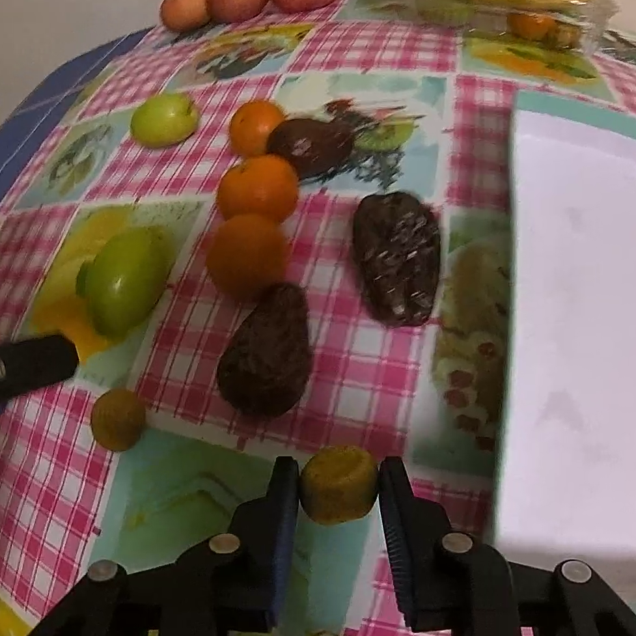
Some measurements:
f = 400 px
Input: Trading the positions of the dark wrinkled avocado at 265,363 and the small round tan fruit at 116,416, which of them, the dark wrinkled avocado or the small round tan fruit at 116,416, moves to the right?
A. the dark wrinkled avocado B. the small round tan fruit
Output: B
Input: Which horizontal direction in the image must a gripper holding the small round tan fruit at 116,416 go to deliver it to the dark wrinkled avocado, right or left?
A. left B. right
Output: B
